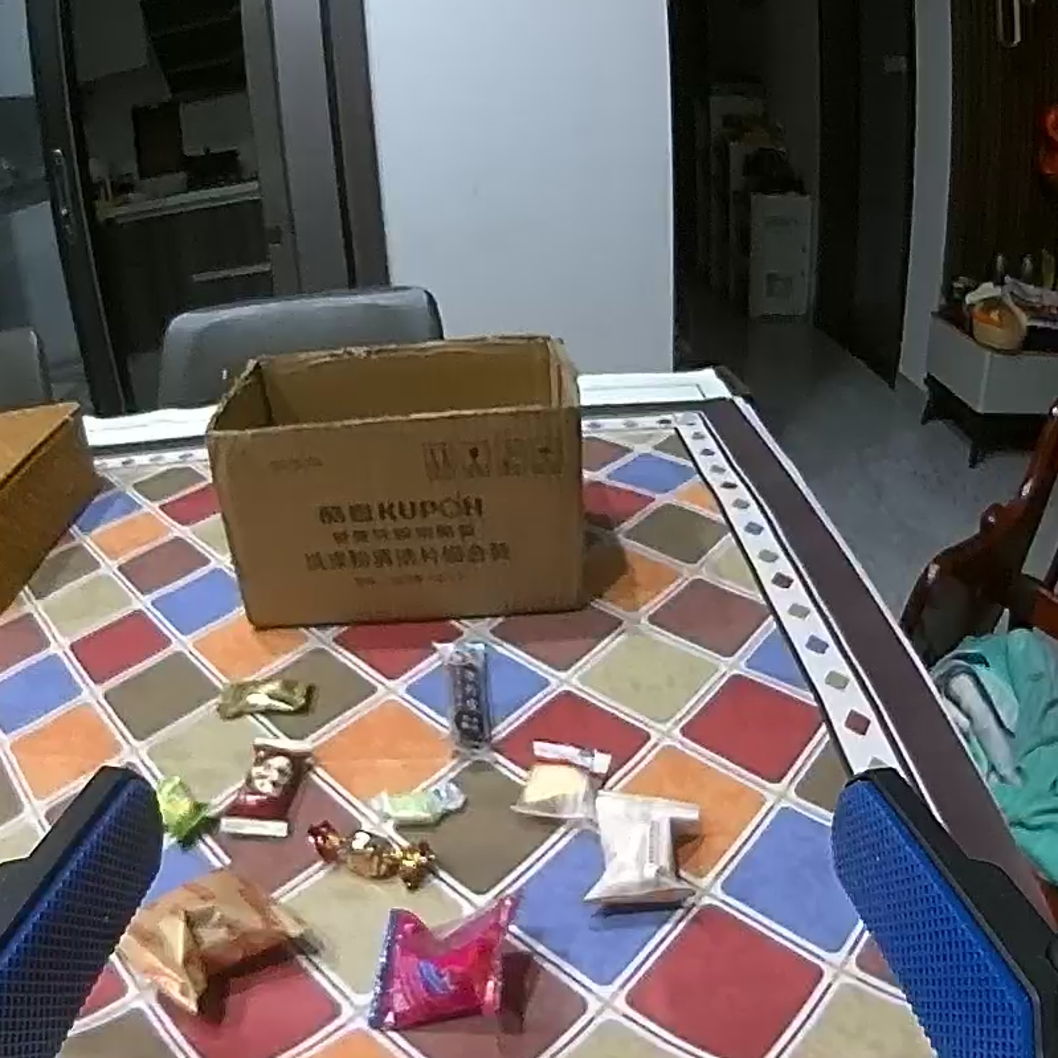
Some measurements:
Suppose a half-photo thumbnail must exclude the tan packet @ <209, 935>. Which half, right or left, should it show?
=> right
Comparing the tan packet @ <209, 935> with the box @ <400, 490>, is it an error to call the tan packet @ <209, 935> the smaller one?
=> no
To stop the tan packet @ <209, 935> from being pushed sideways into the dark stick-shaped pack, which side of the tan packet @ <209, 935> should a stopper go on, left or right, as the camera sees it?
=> right
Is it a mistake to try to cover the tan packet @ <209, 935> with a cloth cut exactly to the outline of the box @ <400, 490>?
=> no
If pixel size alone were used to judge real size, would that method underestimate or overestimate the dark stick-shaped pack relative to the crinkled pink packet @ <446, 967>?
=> underestimate
